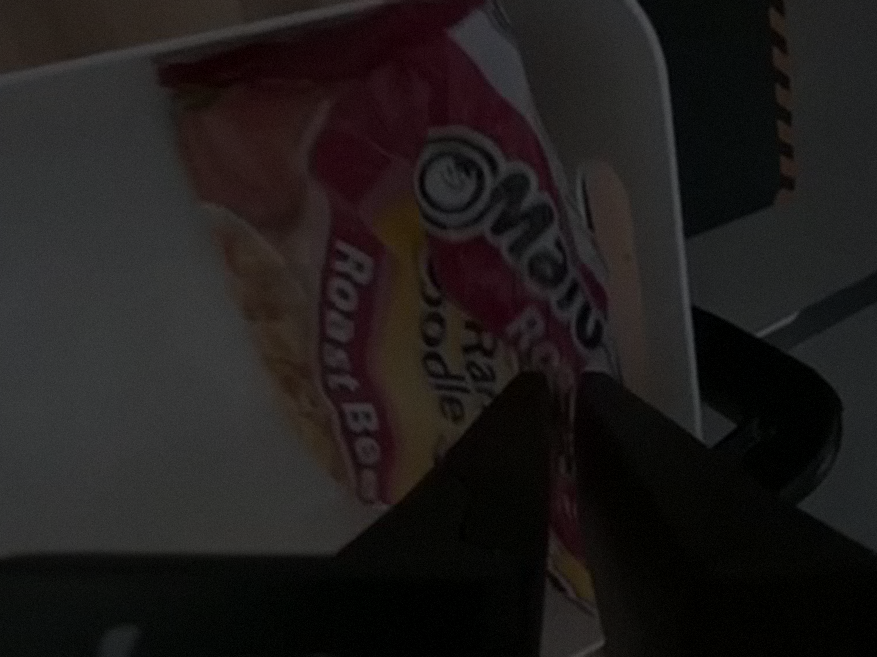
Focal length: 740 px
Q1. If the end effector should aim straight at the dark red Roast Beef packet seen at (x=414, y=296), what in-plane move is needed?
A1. To aim the arm at the dark red Roast Beef packet seen at (x=414, y=296), jog it 24 mm left and 9 mm up.

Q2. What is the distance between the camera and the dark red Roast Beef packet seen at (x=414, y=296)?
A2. By my estimate, the dark red Roast Beef packet seen at (x=414, y=296) is 124 mm from the camera.

